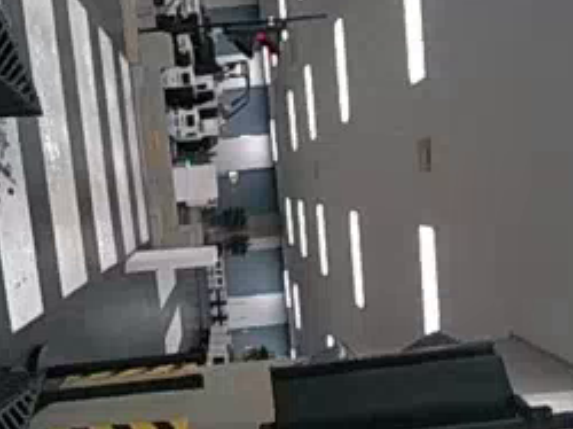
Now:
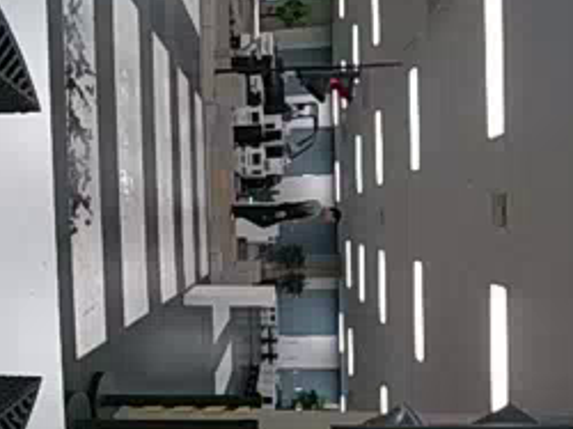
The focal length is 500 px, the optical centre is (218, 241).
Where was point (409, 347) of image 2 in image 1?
[350, 296]
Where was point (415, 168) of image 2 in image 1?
[346, 120]
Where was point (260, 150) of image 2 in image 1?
[193, 112]
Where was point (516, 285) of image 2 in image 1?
[443, 224]
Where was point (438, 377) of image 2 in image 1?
[378, 322]
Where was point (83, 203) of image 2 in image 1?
[3, 171]
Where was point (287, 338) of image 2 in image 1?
[235, 299]
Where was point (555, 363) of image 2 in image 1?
[479, 294]
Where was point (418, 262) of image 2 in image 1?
[353, 212]
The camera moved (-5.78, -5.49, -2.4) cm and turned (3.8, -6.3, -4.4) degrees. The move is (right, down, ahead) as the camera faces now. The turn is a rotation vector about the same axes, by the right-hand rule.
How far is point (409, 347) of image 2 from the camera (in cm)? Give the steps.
Same point in image 1: (350, 296)
Lens distortion: small
Corrected for the turn = (350, 296) rotated by (-3.8, 6.3, 4.4) degrees = (406, 345)
Shift in x = 406 - 409 = -3 px, too small to triangulate
Depth ≈ 687.9 cm
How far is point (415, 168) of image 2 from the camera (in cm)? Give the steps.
Same point in image 1: (346, 120)
Lens distortion: small
Corrected for the turn = (346, 120) rotated by (-3.8, 6.3, 4.4) degrees = (412, 163)
Shift in y = 163 - 168 = -5 px, too small to triangulate
Depth ≈ 625.3 cm
